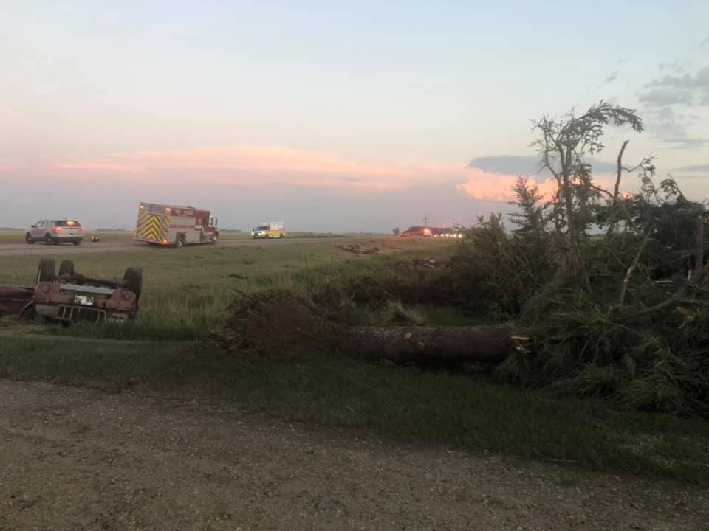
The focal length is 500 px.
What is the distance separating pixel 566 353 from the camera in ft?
19.5

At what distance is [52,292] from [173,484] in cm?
727

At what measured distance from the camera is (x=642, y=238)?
300 inches

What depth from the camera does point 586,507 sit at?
3283 mm

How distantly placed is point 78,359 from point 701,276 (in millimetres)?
7795

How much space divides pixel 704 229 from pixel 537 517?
19.9ft

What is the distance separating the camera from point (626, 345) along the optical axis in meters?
5.80

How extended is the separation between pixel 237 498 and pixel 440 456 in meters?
1.63

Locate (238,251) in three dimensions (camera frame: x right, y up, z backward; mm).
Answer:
(-6959, 867, -30219)

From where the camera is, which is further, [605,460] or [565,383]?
[565,383]

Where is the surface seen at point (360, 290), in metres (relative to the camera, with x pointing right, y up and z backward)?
(0.13, -0.60, -12.11)

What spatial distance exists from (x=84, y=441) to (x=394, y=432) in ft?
8.60

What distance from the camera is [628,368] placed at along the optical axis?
5.42 m

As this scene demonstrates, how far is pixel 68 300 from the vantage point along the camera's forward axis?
922 cm

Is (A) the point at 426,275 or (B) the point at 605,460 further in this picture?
(A) the point at 426,275

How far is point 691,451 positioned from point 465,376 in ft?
8.95

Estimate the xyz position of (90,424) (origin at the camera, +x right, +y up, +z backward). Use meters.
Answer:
(-2.38, -1.44, -4.53)

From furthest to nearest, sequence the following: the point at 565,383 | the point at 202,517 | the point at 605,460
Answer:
1. the point at 565,383
2. the point at 605,460
3. the point at 202,517

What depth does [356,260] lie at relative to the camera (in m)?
22.7

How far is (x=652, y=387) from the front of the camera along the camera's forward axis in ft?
16.6

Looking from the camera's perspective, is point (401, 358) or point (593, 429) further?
point (401, 358)

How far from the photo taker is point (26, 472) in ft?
11.8

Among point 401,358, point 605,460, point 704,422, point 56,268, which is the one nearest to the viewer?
point 605,460
